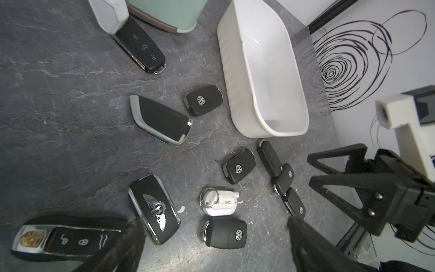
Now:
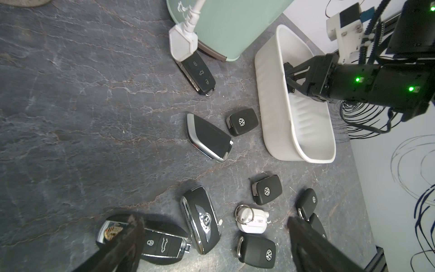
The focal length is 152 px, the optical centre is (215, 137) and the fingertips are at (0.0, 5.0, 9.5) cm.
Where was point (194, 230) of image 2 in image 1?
[144, 222]
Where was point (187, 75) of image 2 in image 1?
[127, 52]
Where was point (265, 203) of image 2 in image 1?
[236, 183]
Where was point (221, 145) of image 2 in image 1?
[175, 127]
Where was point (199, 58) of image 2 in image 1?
[139, 30]
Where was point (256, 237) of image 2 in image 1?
[224, 219]
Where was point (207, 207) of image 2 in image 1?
[160, 195]
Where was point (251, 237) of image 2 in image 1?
[217, 220]
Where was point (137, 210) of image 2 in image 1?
[72, 209]
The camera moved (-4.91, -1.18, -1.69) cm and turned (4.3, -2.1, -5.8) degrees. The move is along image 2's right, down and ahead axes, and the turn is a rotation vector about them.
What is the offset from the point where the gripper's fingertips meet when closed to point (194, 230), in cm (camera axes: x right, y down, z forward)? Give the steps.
In image 1: (144, 222)
Lens distortion: small
With the camera's turn undone = (144, 222) rotated by (-4.3, 2.1, 5.8) degrees = (139, 228)
Disparity in x = 139 - 194 = -55 px
Pixels from centre = 139 - 215 = -76 px
Depth = (focal length * move right - pixels from centre * move ahead) / disparity = (152 * (-4.91) - (-76) * (-1.69)) / (-55) = (-746.32 - 128.44) / (-55) = -874.76 / (-55) = 15.9 cm
Right of the camera: about -2.3 cm
Down from the camera: about 9.1 cm
Offset = (right, down, depth) - fingertips = (-2.3, 9.1, 15.9) - (0.0, 5.0, 9.5) = (-2.3, 4.1, 6.4) cm
Between the fingers? no
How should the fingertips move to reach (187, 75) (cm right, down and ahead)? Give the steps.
In image 1: (127, 52)
Lens distortion: small
With the camera's turn undone = (127, 52) rotated by (-4.3, 2.1, 5.8) degrees = (145, 60)
Disparity in x = 145 - 187 = -42 px
Pixels from centre = 145 - 215 = -70 px
Depth = (focal length * move right - pixels from centre * move ahead) / disparity = (152 * (-4.91) - (-70) * (-1.69)) / (-42) = (-746.32 - 118.3) / (-42) = -864.62 / (-42) = 20.6 cm
Right of the camera: about -3.9 cm
Down from the camera: about -7.8 cm
Offset = (right, down, depth) - fingertips = (-3.9, -7.8, 20.6) - (0.0, 5.0, 9.5) = (-3.9, -12.8, 11.1) cm
Between the fingers? no
